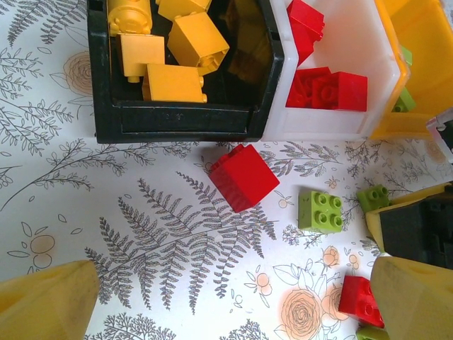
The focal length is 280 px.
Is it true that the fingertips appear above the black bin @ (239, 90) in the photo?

No.

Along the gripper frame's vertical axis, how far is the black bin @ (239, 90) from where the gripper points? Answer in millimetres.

Up by 32 millimetres.

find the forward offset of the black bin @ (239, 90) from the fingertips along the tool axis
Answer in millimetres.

166 millimetres.

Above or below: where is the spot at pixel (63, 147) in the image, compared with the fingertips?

Above.

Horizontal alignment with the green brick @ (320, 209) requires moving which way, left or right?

Right.

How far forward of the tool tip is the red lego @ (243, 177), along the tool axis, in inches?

4.3 inches.

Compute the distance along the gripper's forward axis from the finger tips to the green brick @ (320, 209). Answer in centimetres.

12.7 centimetres.

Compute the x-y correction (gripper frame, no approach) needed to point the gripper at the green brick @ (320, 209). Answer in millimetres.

Right by 75 millimetres, down by 60 millimetres.

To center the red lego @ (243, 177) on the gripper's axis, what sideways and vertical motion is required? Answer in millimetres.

Right by 8 millimetres, down by 21 millimetres.

